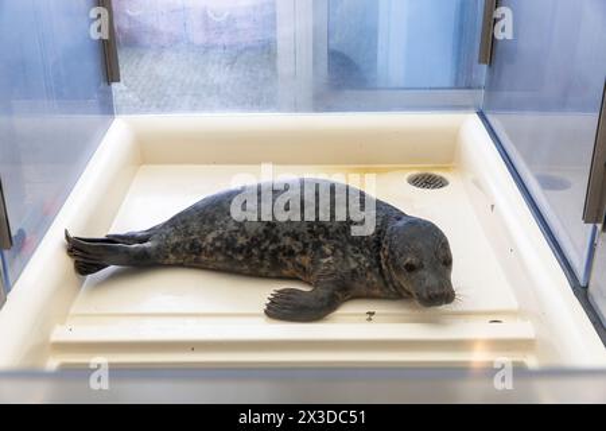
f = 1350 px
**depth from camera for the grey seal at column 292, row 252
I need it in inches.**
131.7 in

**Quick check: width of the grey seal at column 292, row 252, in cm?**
34.7 cm

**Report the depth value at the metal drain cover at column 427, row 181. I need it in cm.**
386.9 cm

